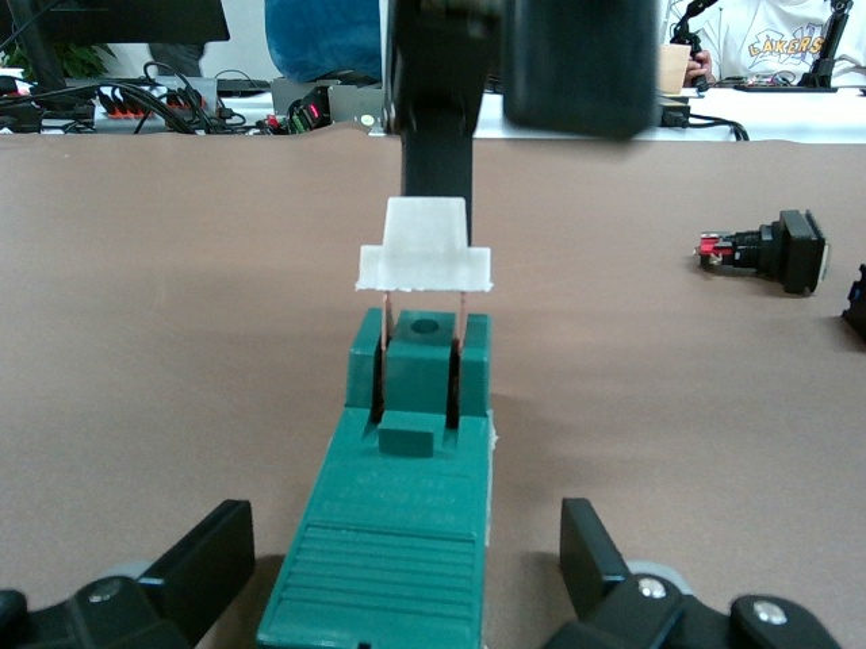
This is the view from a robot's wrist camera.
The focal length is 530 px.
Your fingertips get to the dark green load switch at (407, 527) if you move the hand 0 cm to the right, 2 cm up and 4 cm back.
